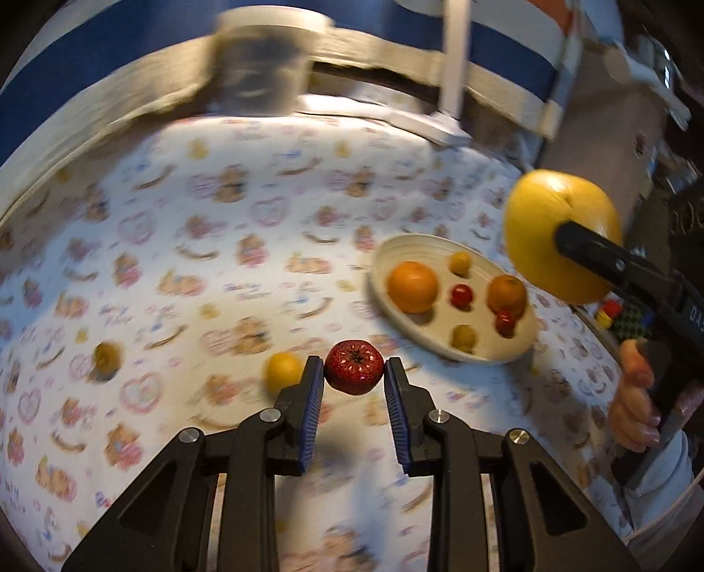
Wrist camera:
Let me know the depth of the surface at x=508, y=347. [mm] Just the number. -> 230
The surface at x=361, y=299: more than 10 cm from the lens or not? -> yes
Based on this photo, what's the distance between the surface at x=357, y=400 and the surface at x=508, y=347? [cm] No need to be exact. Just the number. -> 16
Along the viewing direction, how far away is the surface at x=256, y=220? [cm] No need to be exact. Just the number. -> 24
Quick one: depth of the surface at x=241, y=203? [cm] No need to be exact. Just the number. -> 23
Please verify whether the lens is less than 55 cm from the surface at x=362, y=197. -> yes
